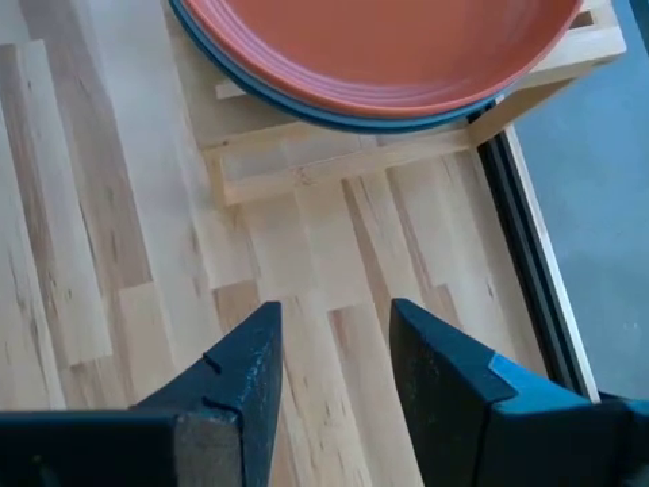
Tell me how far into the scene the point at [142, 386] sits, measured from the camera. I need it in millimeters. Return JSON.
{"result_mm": 344}

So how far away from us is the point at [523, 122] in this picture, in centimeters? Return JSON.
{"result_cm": 145.7}

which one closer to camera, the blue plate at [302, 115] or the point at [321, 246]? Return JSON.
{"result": "blue plate at [302, 115]"}

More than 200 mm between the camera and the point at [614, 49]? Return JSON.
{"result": true}

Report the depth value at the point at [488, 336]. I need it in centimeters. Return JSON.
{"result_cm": 40.8}

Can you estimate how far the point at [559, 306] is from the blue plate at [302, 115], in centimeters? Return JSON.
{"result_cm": 33.6}

